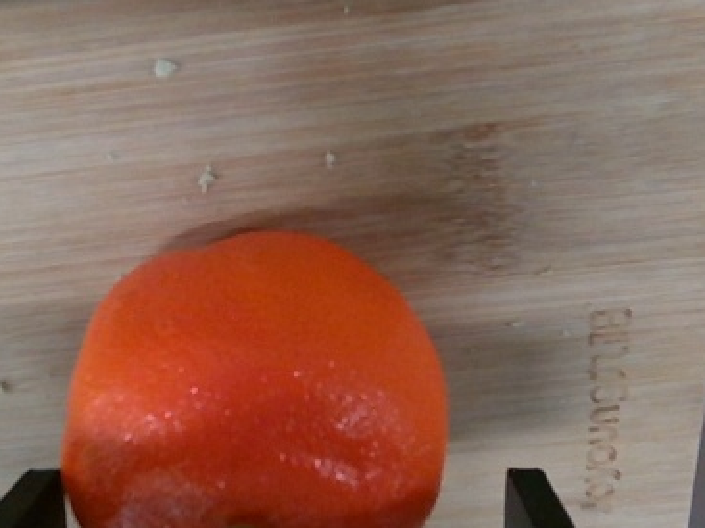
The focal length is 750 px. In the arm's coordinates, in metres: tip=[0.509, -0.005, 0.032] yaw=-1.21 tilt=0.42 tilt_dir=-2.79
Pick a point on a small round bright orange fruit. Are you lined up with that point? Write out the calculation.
Small round bright orange fruit: at (258, 434)
Spot straight below the gripper: (287, 485)
Offset right in the picture ~ -0.001 m
Offset up in the picture ~ 0.044 m
Picture right, in the arm's axes = (cos(yaw), sin(yaw)) = (cos(-1.21), sin(-1.21)) = (0.353, -0.936)
Picture up, in the arm's axes = (-sin(yaw), cos(yaw)) = (0.936, 0.353)
Move = offset right * picture right + offset up * picture up = -0.001 * (0.353, -0.936) + 0.044 * (0.936, 0.353) = (0.041, 0.016) m
New position = tip + move = (0.509, -0.005) + (0.041, 0.016) = (0.550, 0.011) m
Distance to move = sqrt(0.041**2 + 0.016**2) = 0.044 m
Lined up (within 0.02 m)? 0.044 >= 0.02, so no
